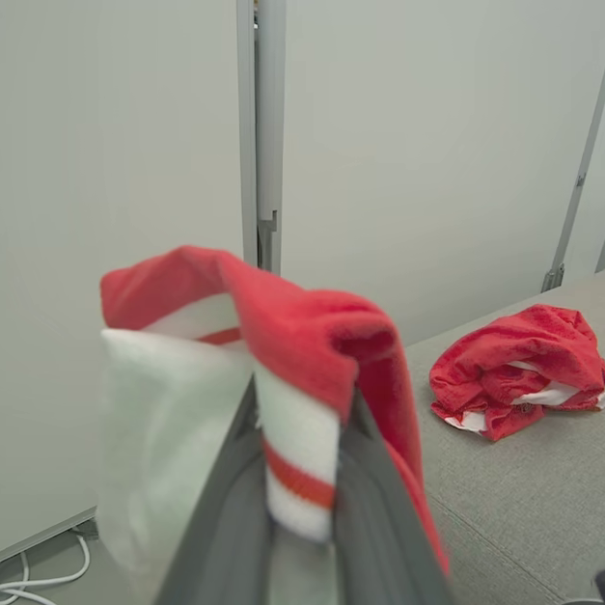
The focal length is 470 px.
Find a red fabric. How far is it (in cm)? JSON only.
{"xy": [543, 336], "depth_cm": 46.5}
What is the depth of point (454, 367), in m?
0.519
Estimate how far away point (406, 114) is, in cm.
83.9
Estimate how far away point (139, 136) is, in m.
0.587
